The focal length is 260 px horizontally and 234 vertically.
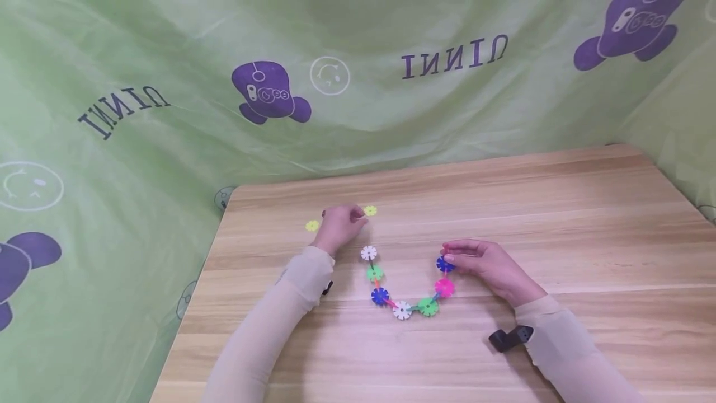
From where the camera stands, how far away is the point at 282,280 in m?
0.404

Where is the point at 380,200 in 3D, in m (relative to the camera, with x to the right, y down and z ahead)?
(0.052, -0.005, 0.637)

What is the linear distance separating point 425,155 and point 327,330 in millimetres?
480

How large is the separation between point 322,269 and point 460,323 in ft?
0.833

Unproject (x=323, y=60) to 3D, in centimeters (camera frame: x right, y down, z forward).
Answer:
(-6.3, -27.6, 45.8)

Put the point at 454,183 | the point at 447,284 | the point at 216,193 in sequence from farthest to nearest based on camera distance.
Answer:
the point at 216,193
the point at 454,183
the point at 447,284

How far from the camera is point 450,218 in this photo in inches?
22.25

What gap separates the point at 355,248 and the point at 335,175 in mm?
248

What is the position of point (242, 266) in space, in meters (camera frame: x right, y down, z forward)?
(-0.264, 0.161, 0.589)

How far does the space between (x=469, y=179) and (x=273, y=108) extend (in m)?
0.471

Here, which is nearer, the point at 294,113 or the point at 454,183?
the point at 294,113

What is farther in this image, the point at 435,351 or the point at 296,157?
the point at 296,157

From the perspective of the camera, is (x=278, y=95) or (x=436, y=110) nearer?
(x=278, y=95)

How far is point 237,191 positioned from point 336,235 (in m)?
0.419

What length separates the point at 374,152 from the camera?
637 mm

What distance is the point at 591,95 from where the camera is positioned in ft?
1.708

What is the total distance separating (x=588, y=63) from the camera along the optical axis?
1.534ft

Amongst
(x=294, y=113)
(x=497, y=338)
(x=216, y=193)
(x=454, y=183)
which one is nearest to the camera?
(x=497, y=338)

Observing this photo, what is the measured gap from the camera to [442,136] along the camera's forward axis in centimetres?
60.6

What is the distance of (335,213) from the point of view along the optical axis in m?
0.474

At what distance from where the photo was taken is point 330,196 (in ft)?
2.219

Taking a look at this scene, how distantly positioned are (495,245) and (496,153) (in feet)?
1.069

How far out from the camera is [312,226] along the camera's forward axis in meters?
0.626
